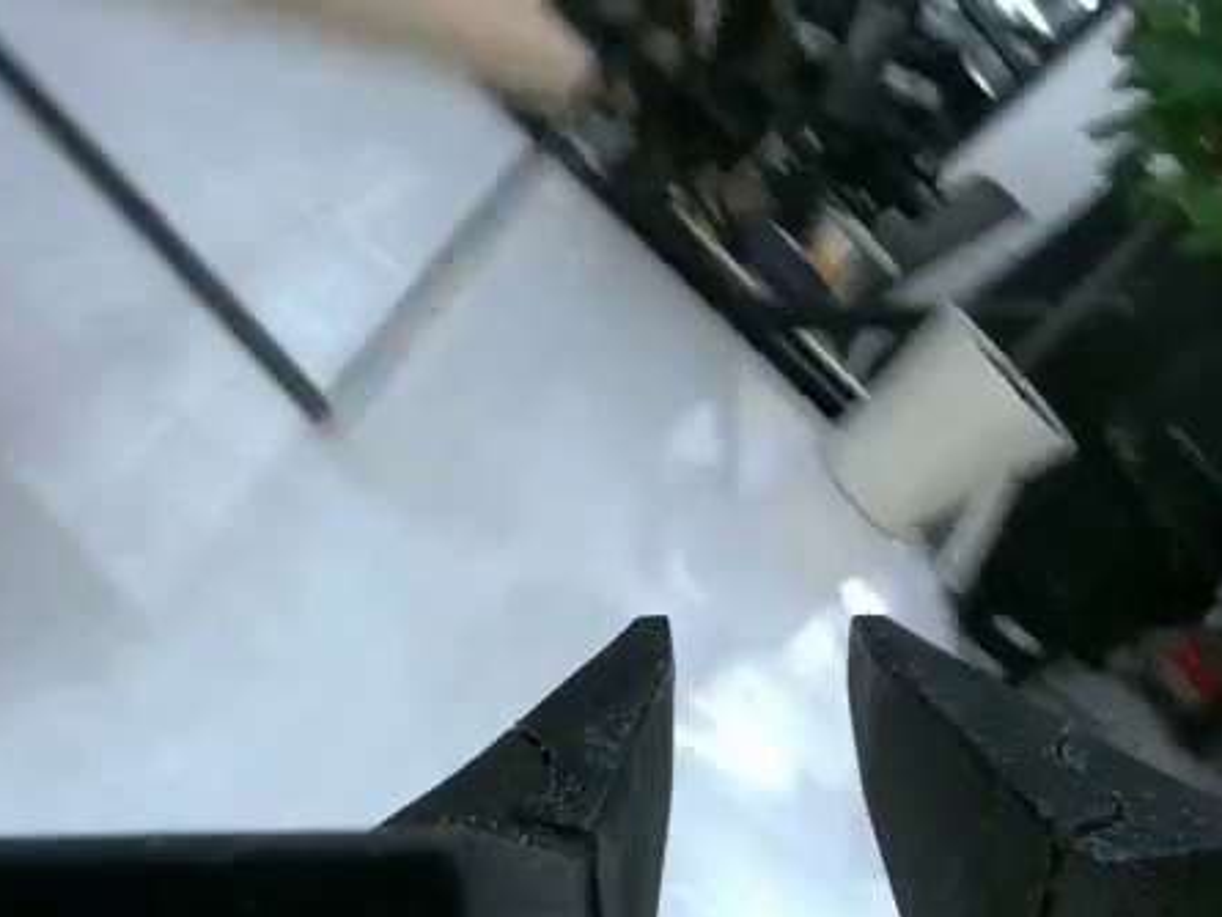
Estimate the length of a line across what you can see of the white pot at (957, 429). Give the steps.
Real span ~ 13.0 cm
Edges: (881, 376), (992, 499)
Span in pixels = sqrt((992 - 881)**2 + (499 - 376)**2) = 166 px
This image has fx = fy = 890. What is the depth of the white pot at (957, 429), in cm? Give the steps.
Depth = focal length * real span / span in pixels = 890 * 13.0 / 166 = 69.7 cm
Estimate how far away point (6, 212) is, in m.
0.30
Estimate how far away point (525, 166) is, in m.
0.69
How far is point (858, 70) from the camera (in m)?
0.51
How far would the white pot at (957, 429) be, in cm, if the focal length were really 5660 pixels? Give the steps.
Depth = focal length * real span / span in pixels = 5660 * 13.0 / 166 = 443.3 cm
